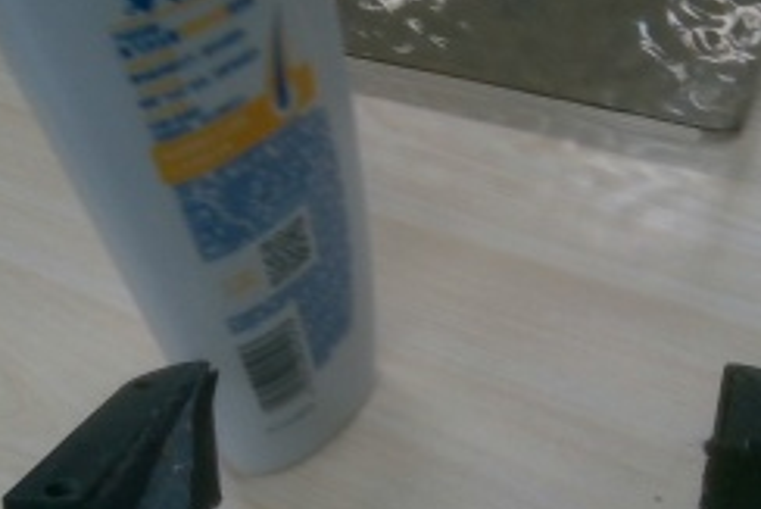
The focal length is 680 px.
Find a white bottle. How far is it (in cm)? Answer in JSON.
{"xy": [182, 70], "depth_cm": 10.3}
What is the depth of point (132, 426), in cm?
7.7
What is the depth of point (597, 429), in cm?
18.9
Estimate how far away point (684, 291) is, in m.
0.219
